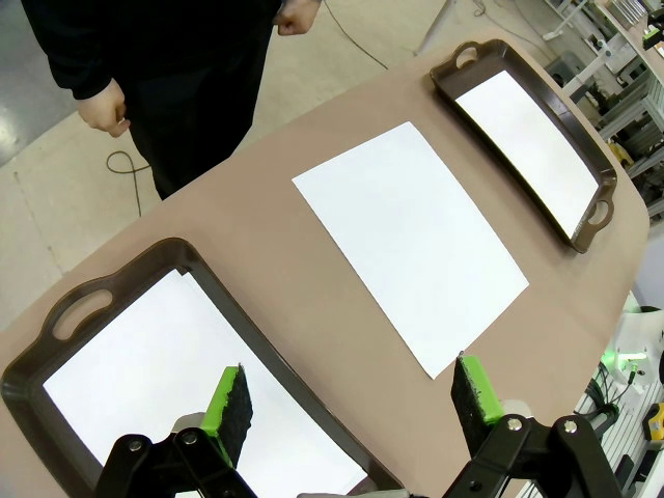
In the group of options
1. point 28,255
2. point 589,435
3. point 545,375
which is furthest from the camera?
point 28,255

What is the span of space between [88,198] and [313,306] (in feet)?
4.105

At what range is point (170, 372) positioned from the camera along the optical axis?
0.349m

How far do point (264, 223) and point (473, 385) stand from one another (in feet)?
1.132

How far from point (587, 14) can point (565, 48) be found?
128.0 cm

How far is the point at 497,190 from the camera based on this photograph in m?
0.531

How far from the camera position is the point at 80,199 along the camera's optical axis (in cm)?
121.6

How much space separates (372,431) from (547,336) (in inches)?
11.74

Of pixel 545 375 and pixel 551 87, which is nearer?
pixel 545 375

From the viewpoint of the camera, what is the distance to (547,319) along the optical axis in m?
0.489

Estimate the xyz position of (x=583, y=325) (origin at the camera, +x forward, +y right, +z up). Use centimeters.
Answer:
(50.7, 41.2, -11.8)

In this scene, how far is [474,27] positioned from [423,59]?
218.9 cm

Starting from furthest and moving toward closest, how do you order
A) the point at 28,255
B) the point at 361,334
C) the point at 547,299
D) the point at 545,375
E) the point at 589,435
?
1. the point at 28,255
2. the point at 547,299
3. the point at 545,375
4. the point at 361,334
5. the point at 589,435

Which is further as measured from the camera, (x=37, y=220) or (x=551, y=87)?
(x=37, y=220)

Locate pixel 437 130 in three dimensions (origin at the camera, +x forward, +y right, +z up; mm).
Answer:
(535, 162, 186)

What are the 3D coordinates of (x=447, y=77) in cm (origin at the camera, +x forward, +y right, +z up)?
(57.5, 20.1, 30.1)

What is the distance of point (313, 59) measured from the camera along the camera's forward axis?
1.673 m

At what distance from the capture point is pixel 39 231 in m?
1.131

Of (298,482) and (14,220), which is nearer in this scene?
(298,482)

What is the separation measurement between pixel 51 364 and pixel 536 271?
650mm

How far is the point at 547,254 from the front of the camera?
52.2cm

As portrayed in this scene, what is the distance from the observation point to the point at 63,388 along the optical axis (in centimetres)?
30.9

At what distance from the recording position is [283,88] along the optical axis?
5.185 feet
